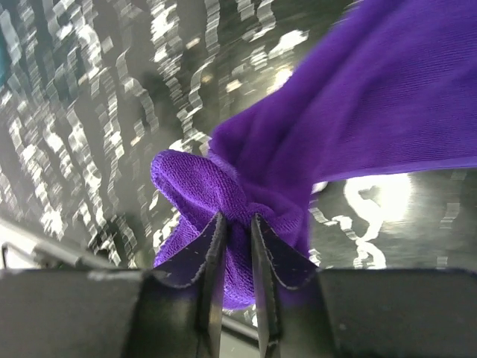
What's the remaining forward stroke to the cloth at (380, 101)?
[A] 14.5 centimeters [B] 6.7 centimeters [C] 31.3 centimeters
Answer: B
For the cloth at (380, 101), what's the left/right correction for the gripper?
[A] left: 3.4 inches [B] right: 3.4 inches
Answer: B
